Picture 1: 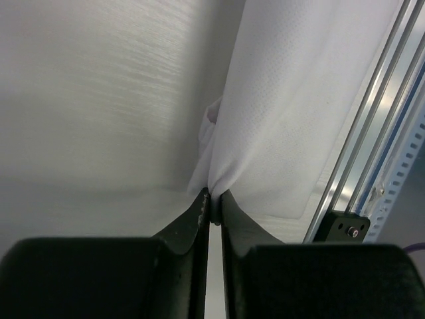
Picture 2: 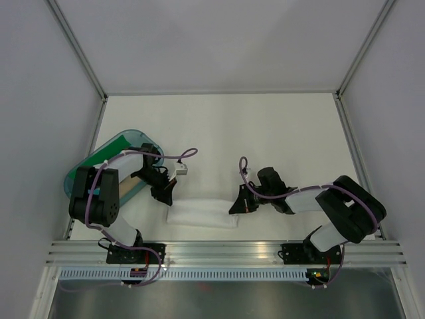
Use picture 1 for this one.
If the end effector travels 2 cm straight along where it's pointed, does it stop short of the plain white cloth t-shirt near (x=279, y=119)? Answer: Yes
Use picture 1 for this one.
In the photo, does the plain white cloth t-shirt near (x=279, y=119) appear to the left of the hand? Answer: No
